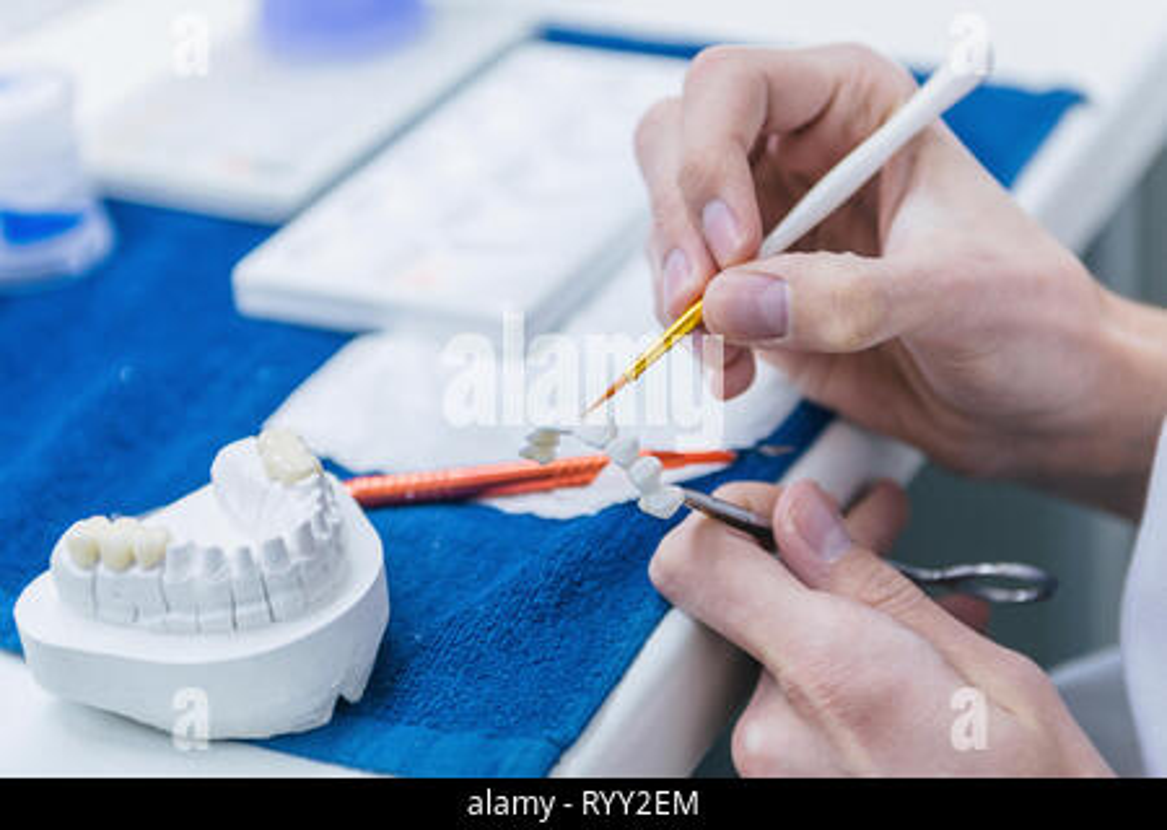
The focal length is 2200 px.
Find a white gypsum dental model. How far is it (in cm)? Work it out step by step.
Location: (216, 600)
Edge pixels: (24, 647), (382, 558)
Span in pixels = √((382 − 24)² + (647 − 558)²) = 369 px
Actual span ≈ 7.1 cm
Depth = focal length × actual span ÷ span in pixels = 2200 × 7.1 ÷ 369 = 42.3 cm
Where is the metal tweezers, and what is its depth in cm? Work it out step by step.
Location: (924, 577)
Edge pixels: (685, 504), (1051, 595)
Span in pixels = √((1051 − 685)² + (595 − 504)²) = 377 px
Actual span ≈ 8.6 cm
Depth = focal length × actual span ÷ span in pixels = 2200 × 8.6 ÷ 377 = 50.2 cm
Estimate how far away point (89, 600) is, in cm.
42.7
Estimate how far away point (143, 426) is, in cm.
52.7
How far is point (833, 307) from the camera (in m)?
0.460
